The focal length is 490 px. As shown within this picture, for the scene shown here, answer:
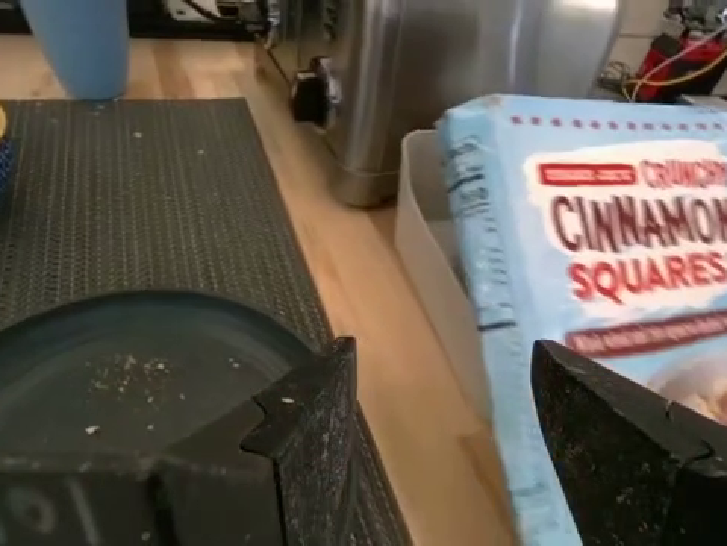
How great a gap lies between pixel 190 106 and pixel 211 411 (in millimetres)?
331

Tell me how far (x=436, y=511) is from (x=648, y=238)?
162 millimetres

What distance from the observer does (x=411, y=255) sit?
1.128 ft

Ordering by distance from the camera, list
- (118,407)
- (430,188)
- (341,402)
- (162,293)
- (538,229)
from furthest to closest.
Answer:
1. (430,188)
2. (162,293)
3. (118,407)
4. (538,229)
5. (341,402)

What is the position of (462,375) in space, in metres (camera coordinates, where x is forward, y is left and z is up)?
(0.286, -0.059, -0.061)

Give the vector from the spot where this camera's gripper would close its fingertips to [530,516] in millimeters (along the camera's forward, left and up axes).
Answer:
(60, -40, -67)

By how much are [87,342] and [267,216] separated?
15.4 centimetres

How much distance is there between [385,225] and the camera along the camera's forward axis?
38.6cm

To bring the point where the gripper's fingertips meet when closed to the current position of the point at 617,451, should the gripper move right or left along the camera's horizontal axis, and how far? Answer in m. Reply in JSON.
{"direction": "right", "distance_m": 0.020}

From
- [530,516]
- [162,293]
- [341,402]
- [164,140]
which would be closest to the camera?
[341,402]

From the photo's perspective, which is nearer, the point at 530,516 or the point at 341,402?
the point at 341,402

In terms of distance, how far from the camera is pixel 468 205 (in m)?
0.196

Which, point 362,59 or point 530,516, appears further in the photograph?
point 362,59

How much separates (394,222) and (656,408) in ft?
1.074

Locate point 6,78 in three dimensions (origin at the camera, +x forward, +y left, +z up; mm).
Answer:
(470, 325, 178)

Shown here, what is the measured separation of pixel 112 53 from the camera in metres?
0.441

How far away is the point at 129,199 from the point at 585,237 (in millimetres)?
315

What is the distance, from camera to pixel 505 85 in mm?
366

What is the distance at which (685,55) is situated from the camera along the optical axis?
8.832 ft

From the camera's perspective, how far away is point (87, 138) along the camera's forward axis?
415 millimetres

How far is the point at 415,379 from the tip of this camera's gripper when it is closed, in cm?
18.3

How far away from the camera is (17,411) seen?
235mm

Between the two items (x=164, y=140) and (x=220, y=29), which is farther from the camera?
(x=220, y=29)

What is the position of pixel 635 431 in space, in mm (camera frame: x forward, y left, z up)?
(66, -38, -22)

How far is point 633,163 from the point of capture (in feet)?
0.719

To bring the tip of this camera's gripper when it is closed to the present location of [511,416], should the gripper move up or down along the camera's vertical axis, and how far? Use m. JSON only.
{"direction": "down", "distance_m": 0.033}

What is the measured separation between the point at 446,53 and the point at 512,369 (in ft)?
0.795
